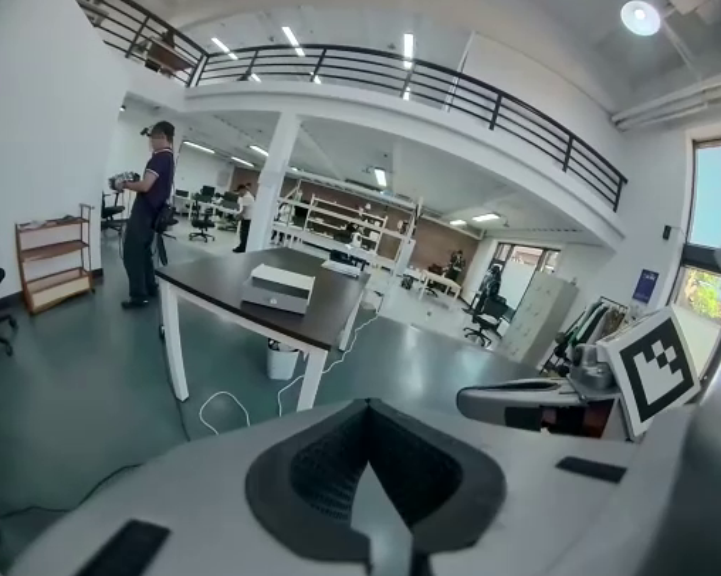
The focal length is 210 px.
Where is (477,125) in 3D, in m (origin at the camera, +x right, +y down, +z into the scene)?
(1.538, -2.172, 2.250)

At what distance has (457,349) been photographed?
3320 millimetres

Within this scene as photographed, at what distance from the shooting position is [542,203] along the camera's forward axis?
2.539 m

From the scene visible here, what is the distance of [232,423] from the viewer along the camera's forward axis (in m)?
0.981

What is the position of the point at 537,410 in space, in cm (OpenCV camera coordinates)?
(12.7, 8.7, 11.4)

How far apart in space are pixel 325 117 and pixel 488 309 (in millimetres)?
5170

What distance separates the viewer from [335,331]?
0.754 metres

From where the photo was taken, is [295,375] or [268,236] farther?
[268,236]

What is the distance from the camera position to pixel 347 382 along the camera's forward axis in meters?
1.730

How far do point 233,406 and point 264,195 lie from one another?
2885 mm

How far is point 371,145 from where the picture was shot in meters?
3.834

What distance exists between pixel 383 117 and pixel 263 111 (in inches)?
75.25

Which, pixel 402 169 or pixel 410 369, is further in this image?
pixel 402 169

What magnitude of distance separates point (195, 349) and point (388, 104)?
11.313ft

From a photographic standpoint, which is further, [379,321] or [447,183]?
[447,183]

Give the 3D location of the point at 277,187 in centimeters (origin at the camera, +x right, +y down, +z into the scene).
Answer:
(-125.9, -153.2, 299.5)

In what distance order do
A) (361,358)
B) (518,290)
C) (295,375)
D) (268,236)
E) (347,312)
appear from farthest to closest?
(518,290)
(268,236)
(361,358)
(295,375)
(347,312)

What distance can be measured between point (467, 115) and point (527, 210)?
8.609 ft

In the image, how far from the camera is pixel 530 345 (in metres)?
3.573

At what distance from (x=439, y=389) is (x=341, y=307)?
68.69 inches

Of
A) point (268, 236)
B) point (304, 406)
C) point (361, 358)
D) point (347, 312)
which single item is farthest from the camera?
point (268, 236)

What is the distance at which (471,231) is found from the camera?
5941 mm

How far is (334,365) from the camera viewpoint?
6.210 feet
